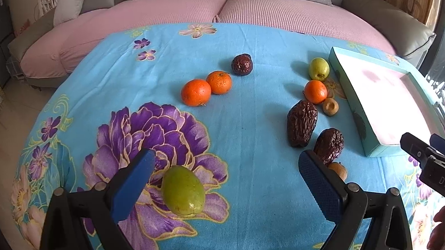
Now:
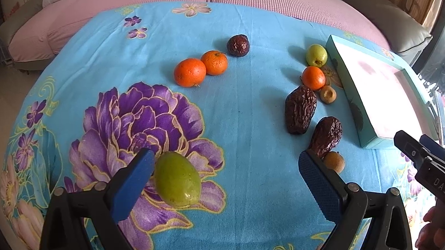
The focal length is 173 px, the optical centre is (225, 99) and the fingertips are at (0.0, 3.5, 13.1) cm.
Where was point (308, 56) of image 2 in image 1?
[311, 70]
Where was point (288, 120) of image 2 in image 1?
[290, 134]
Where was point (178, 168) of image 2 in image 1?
[184, 180]
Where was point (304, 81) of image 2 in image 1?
[307, 95]
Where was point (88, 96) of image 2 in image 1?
[101, 114]
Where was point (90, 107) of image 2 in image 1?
[103, 124]
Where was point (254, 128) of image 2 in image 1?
[257, 143]
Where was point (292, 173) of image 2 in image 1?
[294, 185]
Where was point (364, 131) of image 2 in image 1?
[368, 140]
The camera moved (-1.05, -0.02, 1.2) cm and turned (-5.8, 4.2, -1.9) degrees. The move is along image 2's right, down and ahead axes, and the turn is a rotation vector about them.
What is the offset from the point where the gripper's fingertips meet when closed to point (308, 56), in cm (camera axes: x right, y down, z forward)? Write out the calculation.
In image 1: (311, 70)
Lens distortion: too large to triangulate
Depth ~ 25.8 cm
Right of the camera ~ 13.8 cm
Down from the camera ~ -7.1 cm
Offset = (right, down, depth) - fingertips = (13.8, -7.1, 25.8) - (0.0, 3.5, 13.1) = (13.8, -10.6, 12.7) cm
Would closing now pinch that exact spot? no
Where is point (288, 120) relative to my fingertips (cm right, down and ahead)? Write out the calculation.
In image 1: (290, 134)
Lens distortion: small
With the camera's turn undone = (290, 134) rotated by (5.8, -4.2, 1.9) degrees = (274, 117)
Shift in x = 274 - 288 = -14 px
Pixels from centre = 274 - 225 = 49 px
Depth = (focal length * move right - pixels from centre * move ahead) / shift = (173 * (-1.05) - 49 * 1.2) / (-14) = (-181.65 - 58.8) / (-14) = -240.45 / (-14) = 17.2 cm
Right of the camera ~ 6.6 cm
Down from the camera ~ 2.2 cm
Offset = (right, down, depth) - fingertips = (6.6, 2.2, 17.2) - (0.0, 3.5, 13.1) = (6.6, -1.3, 4.1) cm
Would closing now pinch that exact spot? no
